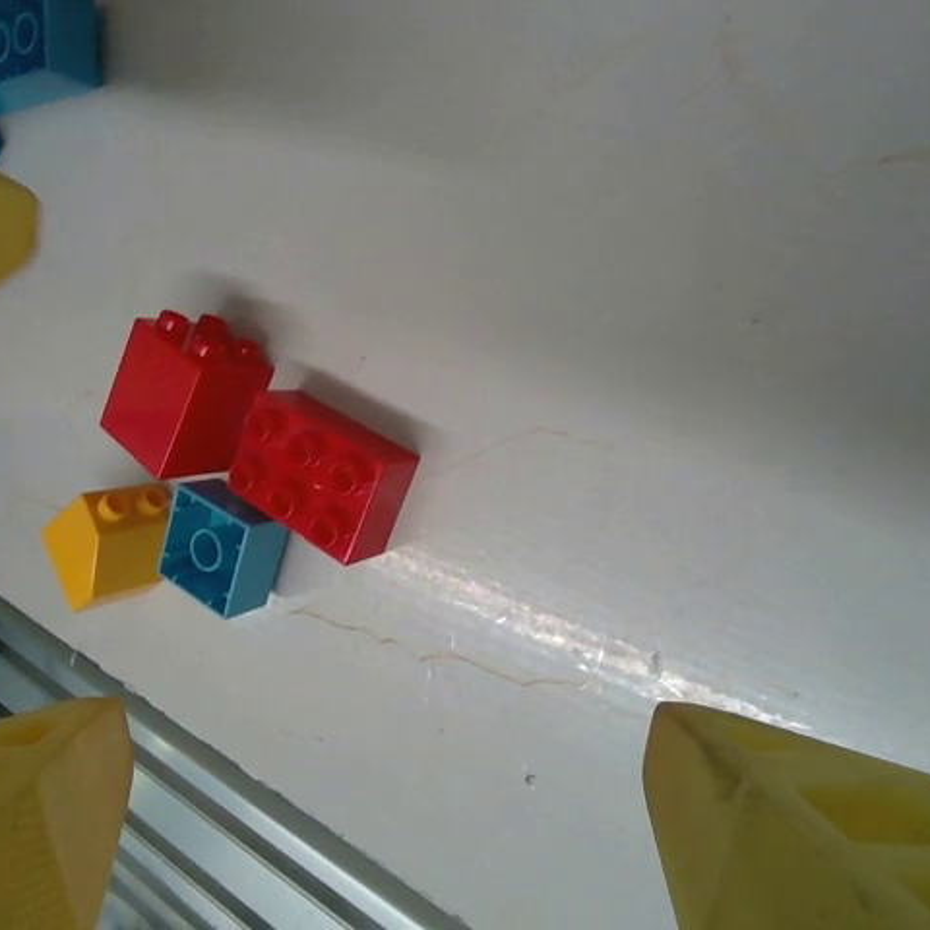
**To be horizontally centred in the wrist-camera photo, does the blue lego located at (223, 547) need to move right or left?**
right

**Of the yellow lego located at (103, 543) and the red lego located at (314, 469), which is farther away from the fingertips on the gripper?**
the yellow lego

